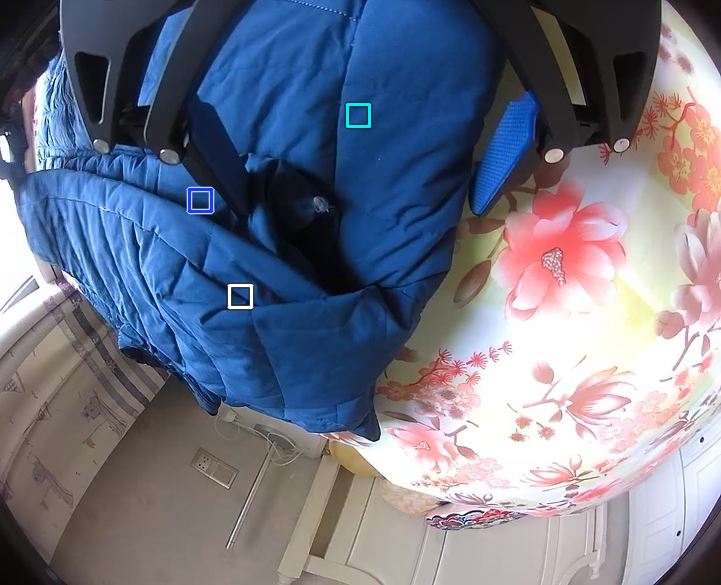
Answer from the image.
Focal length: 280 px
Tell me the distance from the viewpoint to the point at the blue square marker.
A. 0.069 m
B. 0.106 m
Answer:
B. 0.106 m
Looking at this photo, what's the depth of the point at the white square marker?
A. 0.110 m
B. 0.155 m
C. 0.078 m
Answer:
A. 0.110 m
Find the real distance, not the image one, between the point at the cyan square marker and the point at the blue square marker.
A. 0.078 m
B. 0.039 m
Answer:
A. 0.078 m
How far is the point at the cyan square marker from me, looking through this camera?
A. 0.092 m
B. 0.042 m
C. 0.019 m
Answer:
A. 0.092 m
